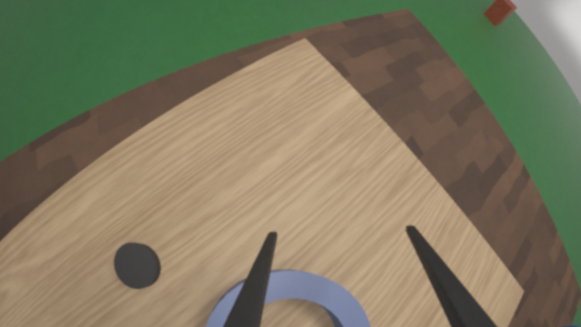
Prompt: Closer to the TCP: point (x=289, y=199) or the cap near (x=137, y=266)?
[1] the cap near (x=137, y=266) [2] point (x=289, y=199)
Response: 2

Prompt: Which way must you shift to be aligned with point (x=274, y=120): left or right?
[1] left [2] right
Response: 1

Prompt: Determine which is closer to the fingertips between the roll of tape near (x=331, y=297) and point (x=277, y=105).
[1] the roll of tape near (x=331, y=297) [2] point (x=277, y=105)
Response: 1

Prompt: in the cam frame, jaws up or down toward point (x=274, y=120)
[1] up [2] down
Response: 1

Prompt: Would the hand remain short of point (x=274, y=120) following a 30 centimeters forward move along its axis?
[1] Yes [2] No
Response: 2

